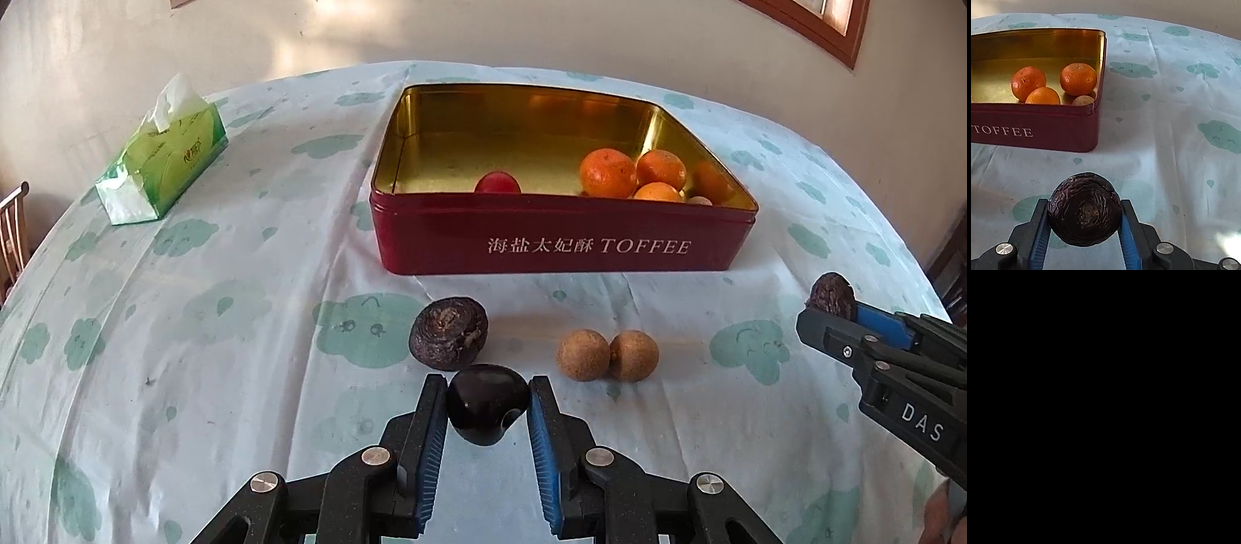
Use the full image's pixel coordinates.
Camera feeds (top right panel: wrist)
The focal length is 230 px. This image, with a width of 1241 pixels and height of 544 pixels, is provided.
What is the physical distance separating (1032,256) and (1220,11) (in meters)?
0.702

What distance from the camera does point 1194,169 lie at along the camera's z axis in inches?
7.67

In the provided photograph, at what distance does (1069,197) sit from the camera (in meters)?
0.103

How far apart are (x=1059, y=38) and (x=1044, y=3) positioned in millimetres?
403

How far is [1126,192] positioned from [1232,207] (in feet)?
0.319

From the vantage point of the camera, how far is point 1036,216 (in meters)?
0.095

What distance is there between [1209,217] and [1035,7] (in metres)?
0.698

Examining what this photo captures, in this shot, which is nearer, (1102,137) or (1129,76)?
(1102,137)

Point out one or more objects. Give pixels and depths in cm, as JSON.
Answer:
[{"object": "tin", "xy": [1010, 130], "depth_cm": 18.4}, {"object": "wrinkled dark round fruit", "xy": [1084, 211], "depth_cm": 10.1}]

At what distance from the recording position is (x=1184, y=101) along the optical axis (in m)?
0.265

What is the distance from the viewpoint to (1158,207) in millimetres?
165

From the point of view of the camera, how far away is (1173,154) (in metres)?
0.204

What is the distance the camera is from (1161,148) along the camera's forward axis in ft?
0.683

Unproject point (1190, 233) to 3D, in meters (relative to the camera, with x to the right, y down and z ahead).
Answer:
(0.065, 0.073, 0.152)

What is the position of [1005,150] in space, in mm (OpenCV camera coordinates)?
(-93, 14, 196)

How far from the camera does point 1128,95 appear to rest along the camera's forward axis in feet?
0.872

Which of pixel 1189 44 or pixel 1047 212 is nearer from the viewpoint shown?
pixel 1047 212

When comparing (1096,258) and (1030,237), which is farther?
(1096,258)
